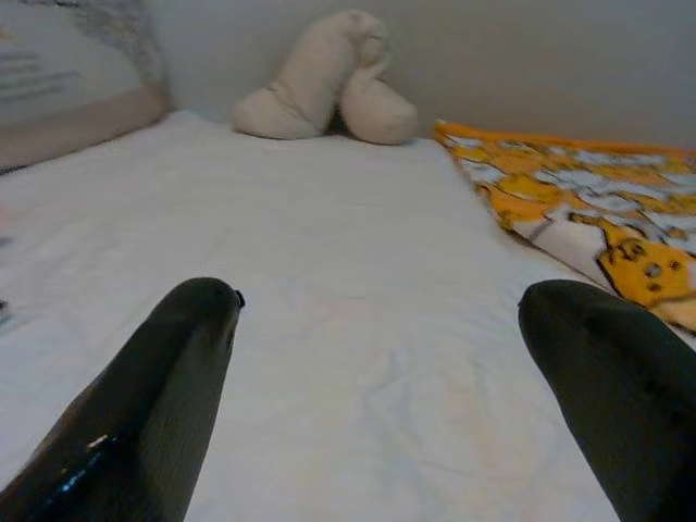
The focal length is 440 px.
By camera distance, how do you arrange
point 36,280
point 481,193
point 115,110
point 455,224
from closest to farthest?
point 36,280, point 455,224, point 481,193, point 115,110

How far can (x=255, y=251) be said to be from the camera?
53.8 centimetres

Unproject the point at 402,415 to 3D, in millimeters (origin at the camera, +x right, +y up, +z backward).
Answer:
(40, -118, -325)

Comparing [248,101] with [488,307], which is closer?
[488,307]

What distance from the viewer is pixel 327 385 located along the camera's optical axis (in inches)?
13.69

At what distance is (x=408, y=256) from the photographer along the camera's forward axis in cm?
55.9

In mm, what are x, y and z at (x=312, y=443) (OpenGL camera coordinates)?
(-24, -127, -299)

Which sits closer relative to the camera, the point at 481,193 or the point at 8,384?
the point at 8,384

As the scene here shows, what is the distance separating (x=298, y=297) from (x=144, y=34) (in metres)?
0.97

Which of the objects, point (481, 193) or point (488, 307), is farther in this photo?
point (481, 193)

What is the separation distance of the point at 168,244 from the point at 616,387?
0.54 metres

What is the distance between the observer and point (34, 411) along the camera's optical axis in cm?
30.6

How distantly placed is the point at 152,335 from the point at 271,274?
0.42m

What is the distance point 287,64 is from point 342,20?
0.528 feet

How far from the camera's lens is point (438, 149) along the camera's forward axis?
3.384 ft

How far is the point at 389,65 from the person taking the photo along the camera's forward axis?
3.533 ft

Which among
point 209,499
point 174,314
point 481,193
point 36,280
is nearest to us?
point 174,314

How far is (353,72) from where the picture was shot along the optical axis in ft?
3.38

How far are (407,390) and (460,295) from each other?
16.9 cm

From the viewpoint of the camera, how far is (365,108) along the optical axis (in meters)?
1.02

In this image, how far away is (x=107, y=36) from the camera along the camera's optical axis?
94.8cm

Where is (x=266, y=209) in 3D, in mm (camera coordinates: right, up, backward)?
(-122, 70, -660)

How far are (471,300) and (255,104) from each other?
2.515 ft
